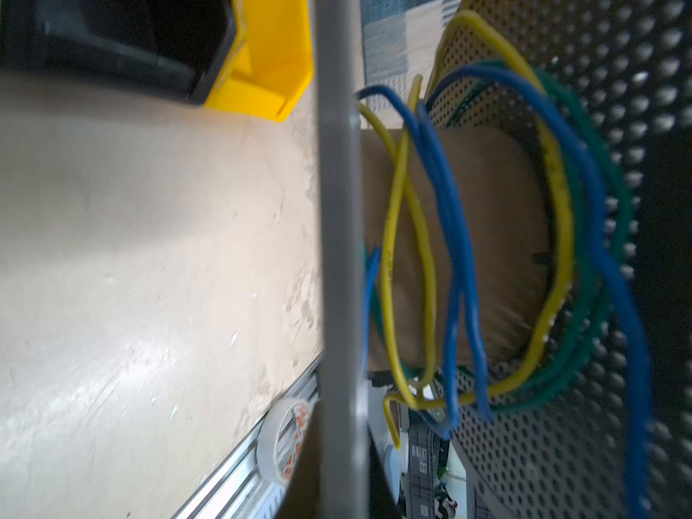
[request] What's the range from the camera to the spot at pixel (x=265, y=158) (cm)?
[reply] Close to 36.3 centimeters.
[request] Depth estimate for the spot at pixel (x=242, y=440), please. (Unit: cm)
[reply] It's about 33.4 centimeters away.
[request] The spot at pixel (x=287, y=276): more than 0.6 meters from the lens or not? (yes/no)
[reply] no
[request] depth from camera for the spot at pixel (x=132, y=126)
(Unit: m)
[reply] Depth: 0.218 meters.
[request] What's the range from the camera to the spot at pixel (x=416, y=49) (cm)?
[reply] Somewhere near 70.0 centimeters.
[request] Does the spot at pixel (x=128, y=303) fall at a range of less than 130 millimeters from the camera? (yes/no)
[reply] no
